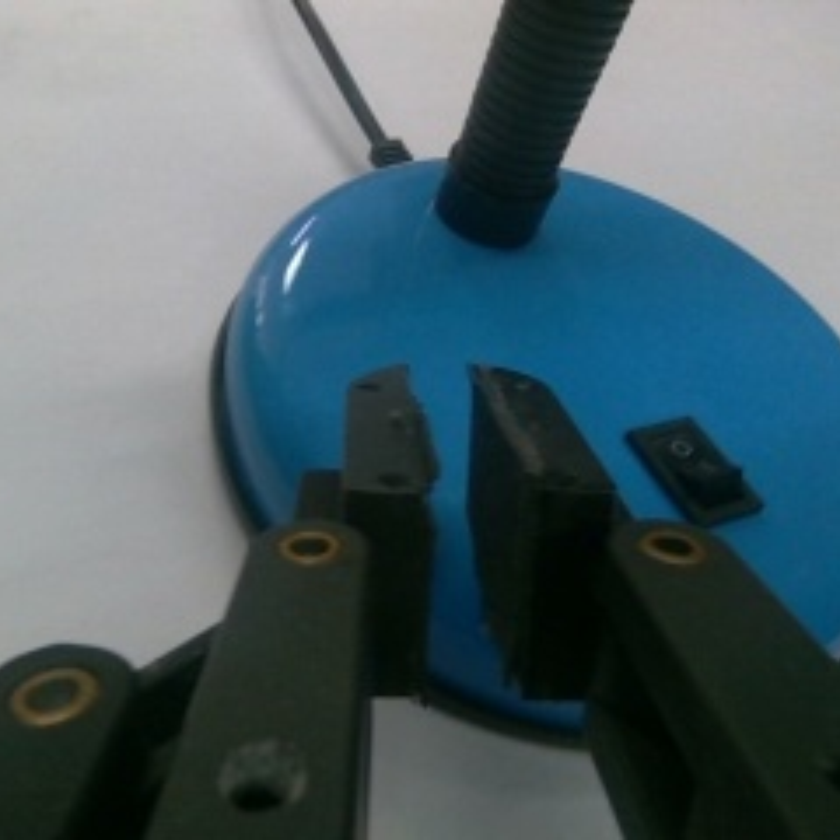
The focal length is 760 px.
The length of the rocker switch is about two centimetres.
The estimated depth of the rocker switch from the camera is thirteen centimetres.
